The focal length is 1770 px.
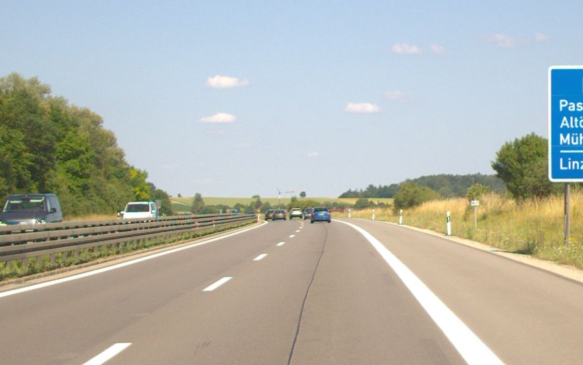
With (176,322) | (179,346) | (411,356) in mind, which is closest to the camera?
(411,356)

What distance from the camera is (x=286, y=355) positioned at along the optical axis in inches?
670

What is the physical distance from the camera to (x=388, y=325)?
20.4m

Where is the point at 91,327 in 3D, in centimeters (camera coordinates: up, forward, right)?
(-169, 2083, -235)

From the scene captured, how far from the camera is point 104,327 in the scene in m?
20.9

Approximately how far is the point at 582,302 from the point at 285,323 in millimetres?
5054

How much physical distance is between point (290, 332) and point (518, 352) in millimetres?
3543

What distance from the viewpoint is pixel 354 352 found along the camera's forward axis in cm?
1728

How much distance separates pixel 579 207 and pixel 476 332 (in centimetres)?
4130

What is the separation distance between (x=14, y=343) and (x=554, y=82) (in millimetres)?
29305

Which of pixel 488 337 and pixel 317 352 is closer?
pixel 317 352

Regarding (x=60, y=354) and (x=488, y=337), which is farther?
(x=488, y=337)

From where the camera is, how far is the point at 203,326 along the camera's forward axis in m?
20.7

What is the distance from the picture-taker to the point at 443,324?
805 inches

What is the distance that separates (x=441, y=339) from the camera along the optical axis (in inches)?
728

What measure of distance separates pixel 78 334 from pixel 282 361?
13.5 ft

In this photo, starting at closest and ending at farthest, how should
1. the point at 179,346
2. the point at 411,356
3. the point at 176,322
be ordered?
the point at 411,356
the point at 179,346
the point at 176,322

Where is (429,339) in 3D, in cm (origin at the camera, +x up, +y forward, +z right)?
(-164, 1851, 145)

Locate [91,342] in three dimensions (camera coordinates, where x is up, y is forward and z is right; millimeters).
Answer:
(-1691, 18936, -2129)

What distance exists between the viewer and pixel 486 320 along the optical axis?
21.0 m

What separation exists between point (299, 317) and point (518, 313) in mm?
2763

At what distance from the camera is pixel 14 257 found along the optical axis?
40438mm

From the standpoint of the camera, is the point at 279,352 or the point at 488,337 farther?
the point at 488,337
